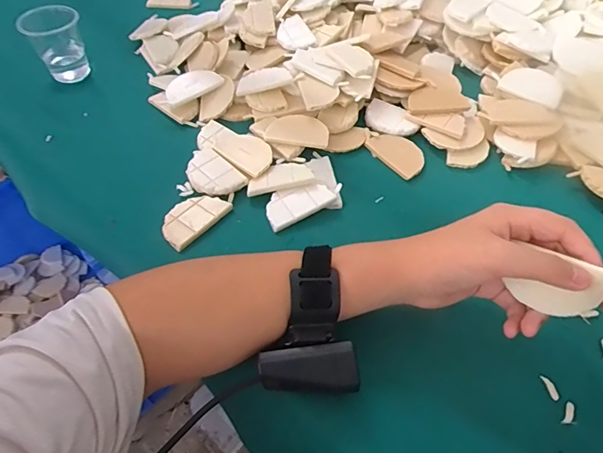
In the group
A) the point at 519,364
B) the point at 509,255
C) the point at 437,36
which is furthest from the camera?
the point at 437,36

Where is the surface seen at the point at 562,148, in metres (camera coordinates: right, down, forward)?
(0.280, -0.084, 0.468)

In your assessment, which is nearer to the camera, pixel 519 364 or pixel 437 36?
pixel 519 364

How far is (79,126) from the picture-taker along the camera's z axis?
1.665 feet

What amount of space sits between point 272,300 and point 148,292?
0.091 metres

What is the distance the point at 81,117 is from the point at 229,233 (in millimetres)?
254

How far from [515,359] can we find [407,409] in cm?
9.3

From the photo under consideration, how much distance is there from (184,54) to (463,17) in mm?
366

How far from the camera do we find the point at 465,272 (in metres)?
0.291

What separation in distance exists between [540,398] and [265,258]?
230 mm

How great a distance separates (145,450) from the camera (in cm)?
99.2

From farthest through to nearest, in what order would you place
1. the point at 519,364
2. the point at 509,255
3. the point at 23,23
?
the point at 23,23, the point at 519,364, the point at 509,255

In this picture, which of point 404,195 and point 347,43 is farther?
point 347,43

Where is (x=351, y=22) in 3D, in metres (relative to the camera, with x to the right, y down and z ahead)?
(0.072, -0.290, 0.620)

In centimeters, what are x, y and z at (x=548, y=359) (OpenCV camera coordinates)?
(19.1, 10.3, 33.7)

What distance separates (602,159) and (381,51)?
27.8 cm

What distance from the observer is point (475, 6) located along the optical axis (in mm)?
573

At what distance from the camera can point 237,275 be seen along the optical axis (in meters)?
0.316

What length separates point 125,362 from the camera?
0.291 meters

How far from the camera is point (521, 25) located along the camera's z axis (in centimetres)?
56.0

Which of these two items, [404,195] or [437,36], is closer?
[404,195]

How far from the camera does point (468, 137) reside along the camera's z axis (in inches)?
19.06

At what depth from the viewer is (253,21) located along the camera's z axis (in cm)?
59.0
